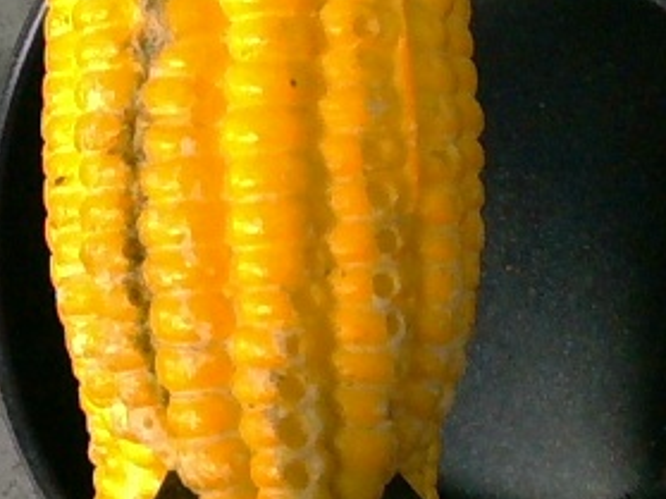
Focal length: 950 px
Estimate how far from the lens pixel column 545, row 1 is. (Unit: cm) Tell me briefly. Looks like 23.0 centimetres.
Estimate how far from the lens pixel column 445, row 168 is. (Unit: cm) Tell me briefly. Looks like 9.4 centimetres.
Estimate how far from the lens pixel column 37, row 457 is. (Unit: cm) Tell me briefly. Looks like 19.2 centimetres.
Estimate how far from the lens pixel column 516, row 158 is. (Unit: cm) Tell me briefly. Looks like 23.3 centimetres.
